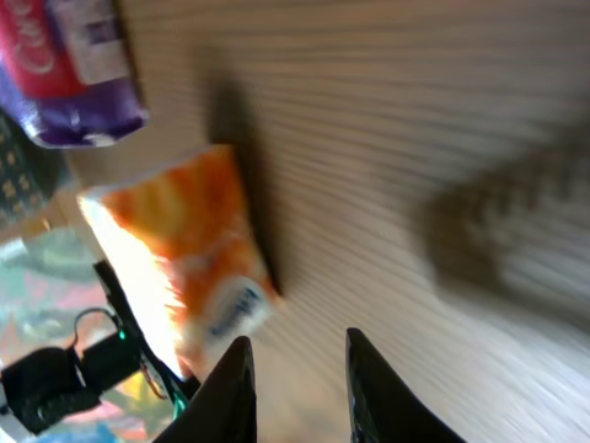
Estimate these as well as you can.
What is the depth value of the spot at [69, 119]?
0.182m from the camera.
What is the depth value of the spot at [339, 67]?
0.089m from the camera.
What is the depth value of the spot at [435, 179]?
0.082m from the camera.
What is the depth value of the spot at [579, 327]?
0.072m from the camera.
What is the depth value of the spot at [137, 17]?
0.160m from the camera.
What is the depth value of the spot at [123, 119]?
0.198m from the camera.
